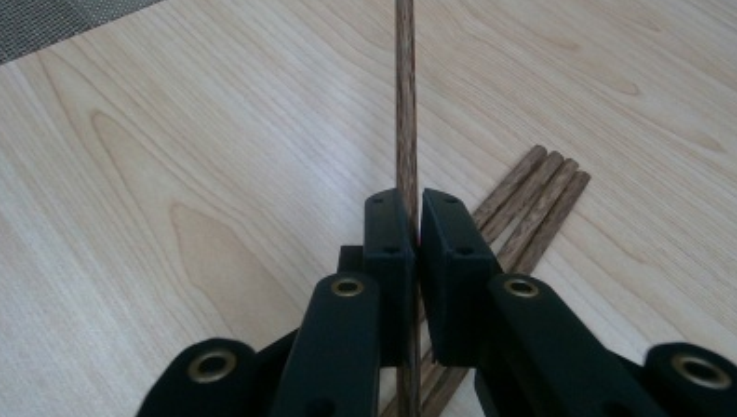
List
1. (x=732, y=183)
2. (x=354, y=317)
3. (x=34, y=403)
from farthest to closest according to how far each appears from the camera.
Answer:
1. (x=732, y=183)
2. (x=34, y=403)
3. (x=354, y=317)

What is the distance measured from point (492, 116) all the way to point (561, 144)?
3.6 cm

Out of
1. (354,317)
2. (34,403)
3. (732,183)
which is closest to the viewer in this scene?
(354,317)

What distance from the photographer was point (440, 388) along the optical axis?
0.436ft

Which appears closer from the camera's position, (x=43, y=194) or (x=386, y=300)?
(x=386, y=300)

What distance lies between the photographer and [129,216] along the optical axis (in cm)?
15.2

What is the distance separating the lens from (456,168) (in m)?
0.183

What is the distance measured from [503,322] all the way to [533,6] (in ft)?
0.795

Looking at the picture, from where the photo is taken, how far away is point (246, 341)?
0.137 metres

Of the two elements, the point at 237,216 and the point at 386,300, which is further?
the point at 237,216

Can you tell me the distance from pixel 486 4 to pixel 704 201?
0.515 ft

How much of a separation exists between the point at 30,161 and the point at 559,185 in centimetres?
21.8

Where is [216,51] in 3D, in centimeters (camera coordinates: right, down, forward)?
(-7.4, -7.6, 19.5)

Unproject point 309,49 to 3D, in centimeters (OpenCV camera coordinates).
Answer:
(-3.0, -8.1, 20.4)

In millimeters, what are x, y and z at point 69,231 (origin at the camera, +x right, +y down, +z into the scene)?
(-109, 8, 146)

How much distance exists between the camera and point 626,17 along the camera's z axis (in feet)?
0.832

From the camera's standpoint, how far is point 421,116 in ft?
0.636

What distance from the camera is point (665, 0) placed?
0.268 meters

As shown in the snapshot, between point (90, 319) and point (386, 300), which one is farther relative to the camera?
point (90, 319)

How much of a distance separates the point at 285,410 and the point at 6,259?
0.147 m

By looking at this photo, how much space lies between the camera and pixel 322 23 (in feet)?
0.703

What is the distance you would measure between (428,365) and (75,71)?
19.4cm

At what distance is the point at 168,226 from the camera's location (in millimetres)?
152
